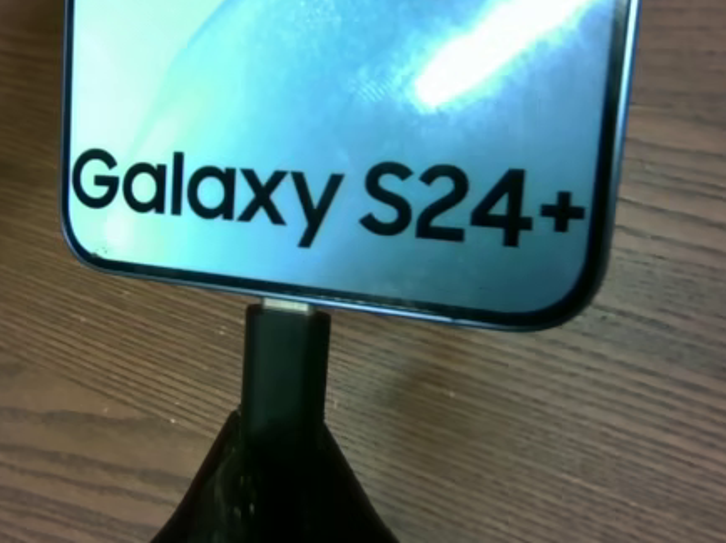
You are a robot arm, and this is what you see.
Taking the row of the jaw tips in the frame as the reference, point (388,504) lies below it.
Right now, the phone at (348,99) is 0.06 meters from the gripper tips.
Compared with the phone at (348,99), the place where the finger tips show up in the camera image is lower.
